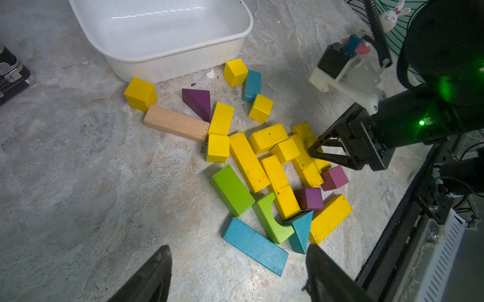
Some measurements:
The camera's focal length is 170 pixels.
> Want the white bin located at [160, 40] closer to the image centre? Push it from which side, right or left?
left
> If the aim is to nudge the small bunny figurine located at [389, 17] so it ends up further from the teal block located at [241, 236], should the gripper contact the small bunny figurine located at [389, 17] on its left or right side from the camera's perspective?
left
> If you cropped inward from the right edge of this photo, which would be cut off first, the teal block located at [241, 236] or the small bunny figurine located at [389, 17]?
the small bunny figurine
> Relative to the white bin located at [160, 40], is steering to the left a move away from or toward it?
toward
